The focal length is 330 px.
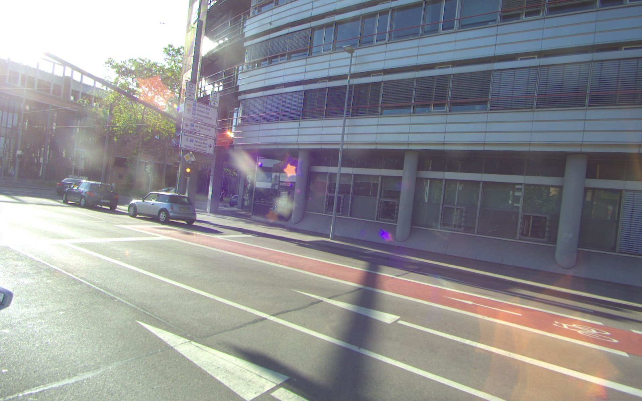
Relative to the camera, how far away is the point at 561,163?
12.6m

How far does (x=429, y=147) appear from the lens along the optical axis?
1388 centimetres

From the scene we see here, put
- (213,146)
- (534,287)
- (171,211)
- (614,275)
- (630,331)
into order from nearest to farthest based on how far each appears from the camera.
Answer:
(630,331)
(534,287)
(614,275)
(171,211)
(213,146)

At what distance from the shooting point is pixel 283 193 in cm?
2081

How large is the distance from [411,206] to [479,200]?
2.76 meters

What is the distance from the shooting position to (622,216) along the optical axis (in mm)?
11508

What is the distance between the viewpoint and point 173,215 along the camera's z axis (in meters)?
15.1

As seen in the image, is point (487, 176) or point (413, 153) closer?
point (487, 176)

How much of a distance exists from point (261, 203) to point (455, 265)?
1374cm

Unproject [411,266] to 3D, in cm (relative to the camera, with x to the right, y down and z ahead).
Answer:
(305, 189, 1134)

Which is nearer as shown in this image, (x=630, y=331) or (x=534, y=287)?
(x=630, y=331)

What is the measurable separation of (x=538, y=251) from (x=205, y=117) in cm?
1865

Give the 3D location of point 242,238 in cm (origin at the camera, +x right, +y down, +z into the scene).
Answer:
(-325, 111, 1339)

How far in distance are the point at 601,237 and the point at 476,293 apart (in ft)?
24.2

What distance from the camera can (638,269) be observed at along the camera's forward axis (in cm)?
1095

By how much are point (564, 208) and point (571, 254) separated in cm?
158

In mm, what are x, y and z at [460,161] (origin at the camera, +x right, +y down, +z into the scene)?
(6009, -2026, 14373)

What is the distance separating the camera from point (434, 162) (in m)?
14.9

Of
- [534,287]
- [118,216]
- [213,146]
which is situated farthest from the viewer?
[213,146]

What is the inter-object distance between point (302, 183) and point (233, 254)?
922 centimetres

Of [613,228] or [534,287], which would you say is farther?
[613,228]

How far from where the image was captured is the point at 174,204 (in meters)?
15.4

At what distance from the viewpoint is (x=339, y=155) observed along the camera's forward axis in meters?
15.5
